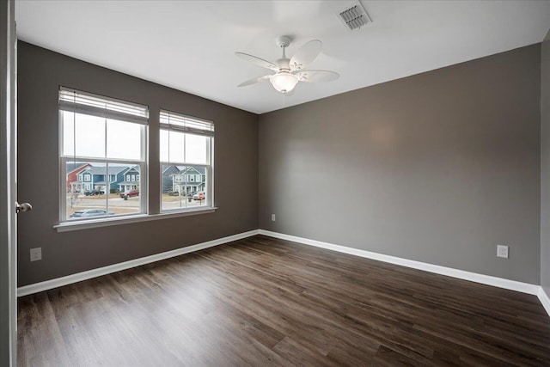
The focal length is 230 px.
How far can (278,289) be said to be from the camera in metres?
2.47

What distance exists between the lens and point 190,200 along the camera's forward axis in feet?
12.5

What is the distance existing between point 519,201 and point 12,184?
13.1 feet

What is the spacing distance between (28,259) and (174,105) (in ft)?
8.06

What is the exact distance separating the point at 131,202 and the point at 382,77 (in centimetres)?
377

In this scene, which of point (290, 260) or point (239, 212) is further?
point (239, 212)

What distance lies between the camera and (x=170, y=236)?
344 cm

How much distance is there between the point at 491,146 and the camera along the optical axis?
8.36ft

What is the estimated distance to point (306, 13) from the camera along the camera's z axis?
1.90 meters

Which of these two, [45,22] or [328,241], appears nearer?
[45,22]

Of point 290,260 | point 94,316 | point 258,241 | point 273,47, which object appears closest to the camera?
point 94,316

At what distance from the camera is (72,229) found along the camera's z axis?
256 centimetres

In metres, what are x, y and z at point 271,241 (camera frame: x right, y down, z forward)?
(-0.06, 1.08, 4.33)

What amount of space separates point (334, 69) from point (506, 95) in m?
1.84

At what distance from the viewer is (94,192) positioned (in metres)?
2.79

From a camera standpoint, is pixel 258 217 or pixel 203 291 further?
pixel 258 217

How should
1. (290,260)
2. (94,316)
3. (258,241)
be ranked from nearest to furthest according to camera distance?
1. (94,316)
2. (290,260)
3. (258,241)

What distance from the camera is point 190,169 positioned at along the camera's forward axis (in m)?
3.78

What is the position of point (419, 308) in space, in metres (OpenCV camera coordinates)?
(1.32, 1.15, 2.11)

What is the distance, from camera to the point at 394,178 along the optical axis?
321cm

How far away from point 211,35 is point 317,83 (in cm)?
161

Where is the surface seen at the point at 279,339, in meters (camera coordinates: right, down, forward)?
(0.03, 1.15, 1.70)

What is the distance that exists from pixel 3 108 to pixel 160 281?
7.86 feet
